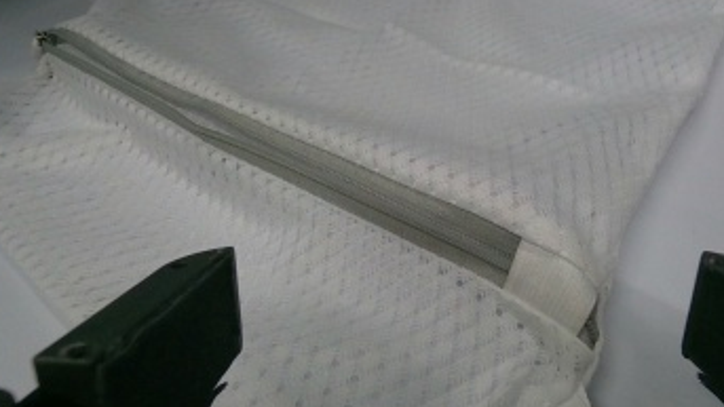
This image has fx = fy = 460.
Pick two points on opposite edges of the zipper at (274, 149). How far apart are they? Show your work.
Real size ≈ 1.4 cm
Edge pixels: (265, 169), (282, 133)
Size in the image = √((282 − 265)² + (169 − 133)²) = 40 px
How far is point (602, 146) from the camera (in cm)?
16.7
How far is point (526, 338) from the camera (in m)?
0.119
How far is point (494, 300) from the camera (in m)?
0.130
